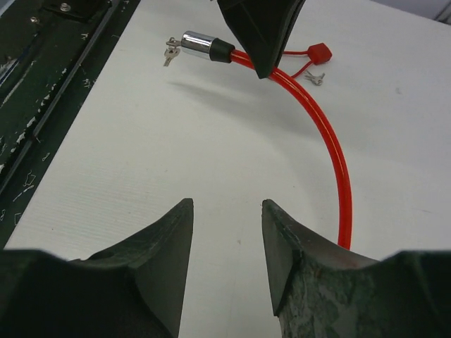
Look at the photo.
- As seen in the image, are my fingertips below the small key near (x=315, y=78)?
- Yes.
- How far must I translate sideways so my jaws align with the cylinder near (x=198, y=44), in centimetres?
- My estimate is 3.3 centimetres to the left.
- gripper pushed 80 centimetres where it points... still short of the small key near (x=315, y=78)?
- No
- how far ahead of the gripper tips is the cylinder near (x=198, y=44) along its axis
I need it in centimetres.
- 22.1 centimetres more.
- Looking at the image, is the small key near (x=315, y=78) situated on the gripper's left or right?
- Right, as far as I can tell.
